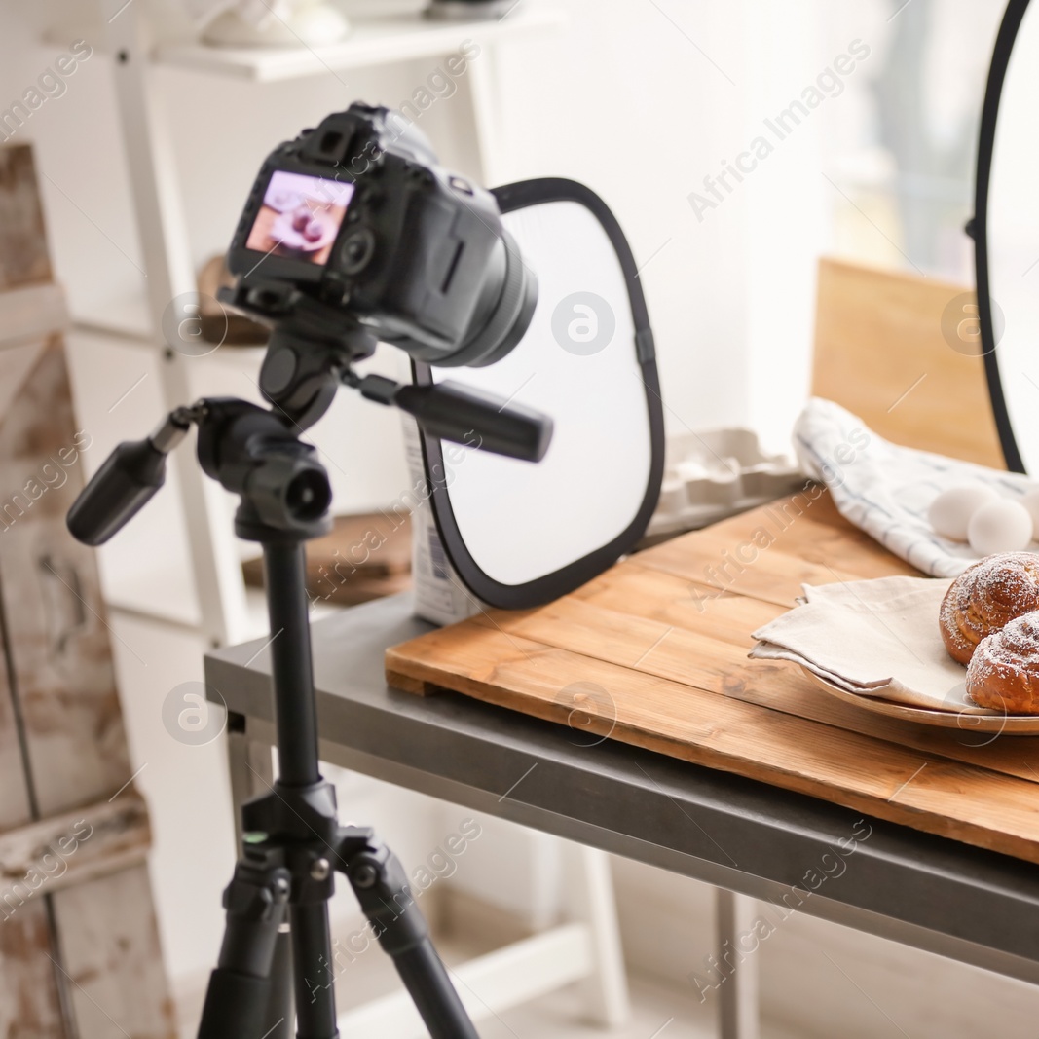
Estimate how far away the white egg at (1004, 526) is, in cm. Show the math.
Edges: (968, 526), (1032, 526)
True span ≈ 4.5 cm
Span in the image = 1032 − 968 = 64 px
Focal length ≈ 4210 px
Distance from the camera = focal length × true span ÷ span in the image = 4210 × 4.5 ÷ 64 = 296.0 cm
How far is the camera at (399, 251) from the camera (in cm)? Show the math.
Edges: (256, 177), (535, 304)
True span ≈ 17.9 cm
Span in the image = √((535 − 256)² + (304 − 177)²) = 307 px
Distance from the camera = focal length × true span ÷ span in the image = 4210 × 17.9 ÷ 307 = 245.5 cm
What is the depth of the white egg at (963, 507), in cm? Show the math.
Edges: (979, 485), (942, 536)
True span ≈ 4.5 cm
Span in the image = √((979 − 942)² + (536 − 485)²) = 63 px
Distance from the camera = focal length × true span ÷ span in the image = 4210 × 4.5 ÷ 63 = 300.7 cm
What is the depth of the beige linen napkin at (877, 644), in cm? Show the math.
Edges: (751, 652), (965, 668)
True span ≈ 14.0 cm
Span in the image = √((965 − 751)² + (668 − 652)²) = 215 px
Distance from the camera = focal length × true span ÷ span in the image = 4210 × 14.0 ÷ 215 = 274.1 cm
